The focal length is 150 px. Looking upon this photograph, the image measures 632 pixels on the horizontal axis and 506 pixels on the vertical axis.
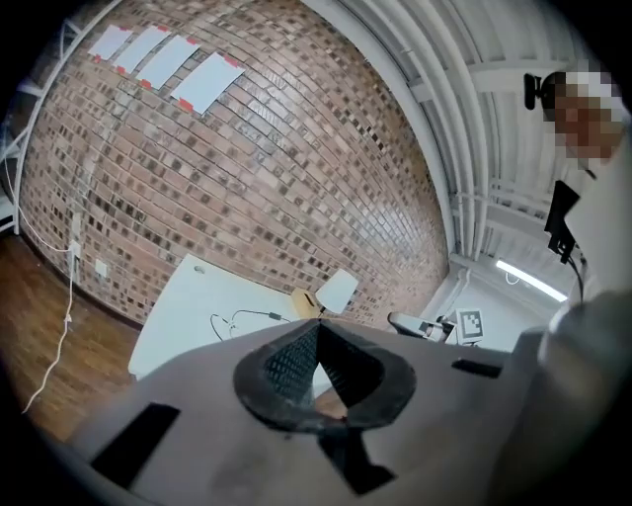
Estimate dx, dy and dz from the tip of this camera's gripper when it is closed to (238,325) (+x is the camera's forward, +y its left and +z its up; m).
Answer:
(0.371, 0.299, -0.242)

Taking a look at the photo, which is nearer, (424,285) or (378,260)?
(378,260)

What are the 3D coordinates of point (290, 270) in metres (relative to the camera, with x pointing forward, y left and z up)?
(0.918, 0.162, -0.149)

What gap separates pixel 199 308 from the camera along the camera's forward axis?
420mm

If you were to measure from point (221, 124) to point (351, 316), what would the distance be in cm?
176.6

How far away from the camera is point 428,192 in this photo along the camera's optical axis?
1.273 meters

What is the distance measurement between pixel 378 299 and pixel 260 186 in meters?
1.600

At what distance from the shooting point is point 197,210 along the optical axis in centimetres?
57.1

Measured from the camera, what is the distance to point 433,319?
2.458 m

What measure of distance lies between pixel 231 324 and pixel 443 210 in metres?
2.351

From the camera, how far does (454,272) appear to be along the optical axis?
8.537 feet

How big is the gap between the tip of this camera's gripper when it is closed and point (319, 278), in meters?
0.951

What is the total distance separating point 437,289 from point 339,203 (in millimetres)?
3455

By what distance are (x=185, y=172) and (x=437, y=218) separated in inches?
93.20

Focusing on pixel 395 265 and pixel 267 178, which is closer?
pixel 267 178

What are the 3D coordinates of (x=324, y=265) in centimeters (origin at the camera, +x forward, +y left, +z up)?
(102.0, -5.3, -13.0)

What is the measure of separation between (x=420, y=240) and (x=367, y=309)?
99.3 cm

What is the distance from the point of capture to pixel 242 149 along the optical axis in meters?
0.565

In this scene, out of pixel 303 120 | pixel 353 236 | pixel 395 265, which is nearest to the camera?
pixel 303 120

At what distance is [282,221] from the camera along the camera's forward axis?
78.2 centimetres

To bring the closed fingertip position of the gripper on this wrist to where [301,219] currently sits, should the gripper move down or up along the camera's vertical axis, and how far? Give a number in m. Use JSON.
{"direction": "up", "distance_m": 0.203}

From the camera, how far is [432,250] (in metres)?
1.802

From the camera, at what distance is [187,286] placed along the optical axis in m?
0.454

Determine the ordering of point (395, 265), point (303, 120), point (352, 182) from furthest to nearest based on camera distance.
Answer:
1. point (395, 265)
2. point (352, 182)
3. point (303, 120)

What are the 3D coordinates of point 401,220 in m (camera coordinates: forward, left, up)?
(1.221, -0.757, 0.229)

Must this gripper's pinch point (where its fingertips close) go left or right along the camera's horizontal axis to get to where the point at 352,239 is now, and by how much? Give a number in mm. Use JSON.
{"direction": "right", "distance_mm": 243}

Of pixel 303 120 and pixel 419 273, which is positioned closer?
pixel 303 120
